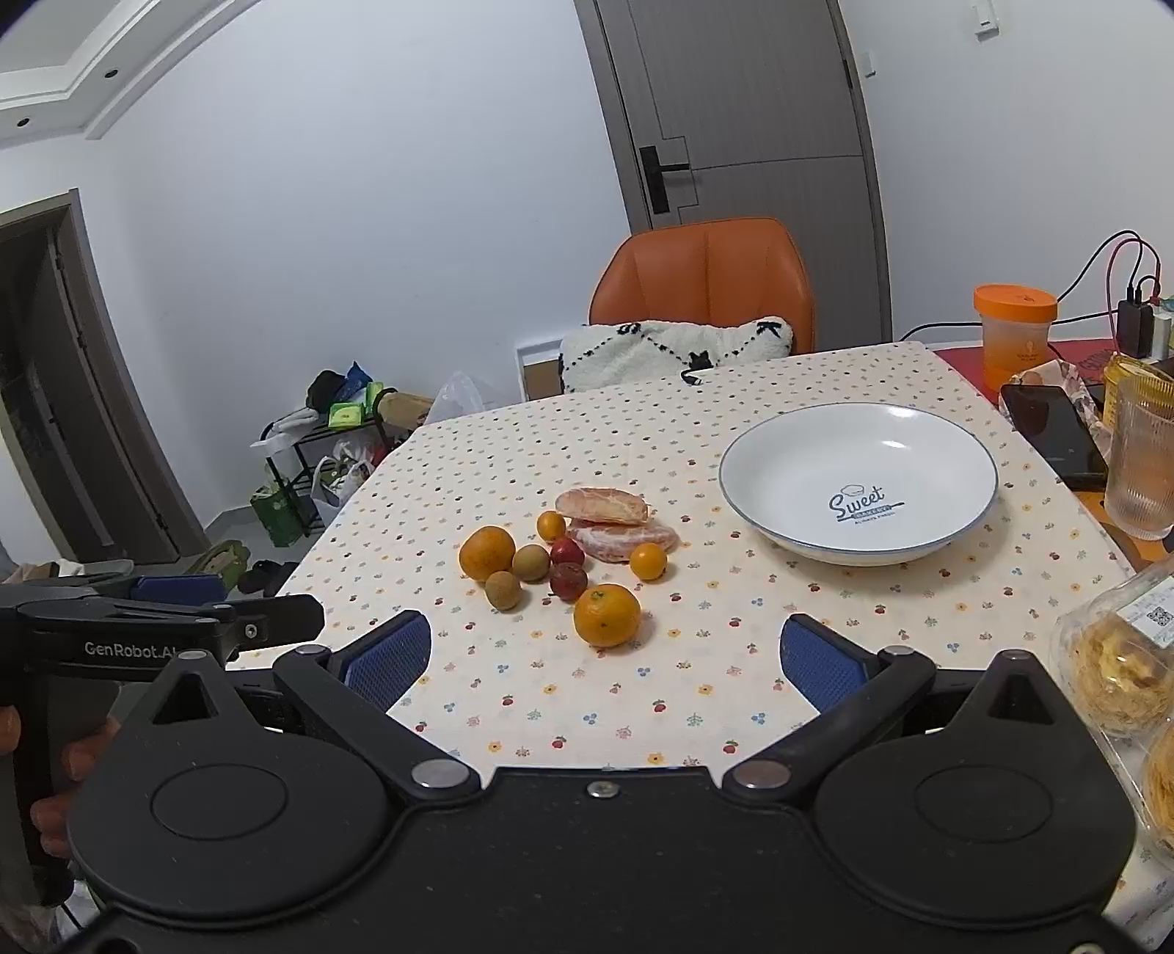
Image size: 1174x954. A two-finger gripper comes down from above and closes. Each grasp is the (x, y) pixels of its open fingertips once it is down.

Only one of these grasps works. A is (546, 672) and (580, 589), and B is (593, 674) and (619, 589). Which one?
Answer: B

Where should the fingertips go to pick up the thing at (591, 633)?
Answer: [[577, 668], [638, 592]]

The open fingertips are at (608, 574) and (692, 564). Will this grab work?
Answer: Yes

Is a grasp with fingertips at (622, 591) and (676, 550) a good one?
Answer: Yes

